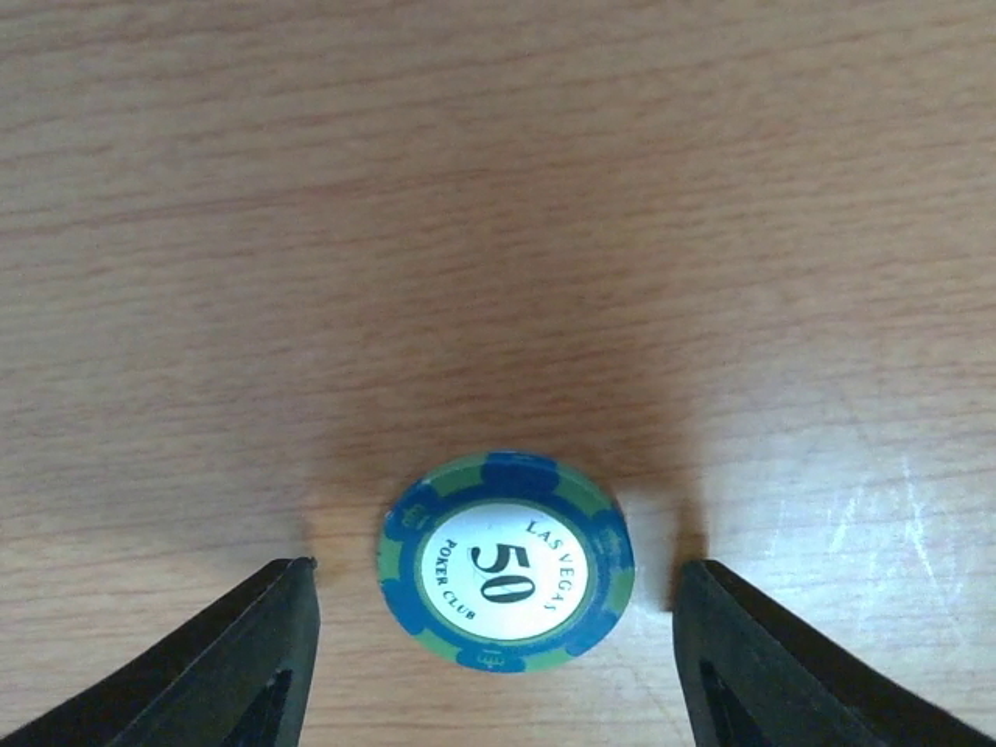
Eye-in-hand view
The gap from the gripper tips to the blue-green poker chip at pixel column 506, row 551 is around 0.8 centimetres.
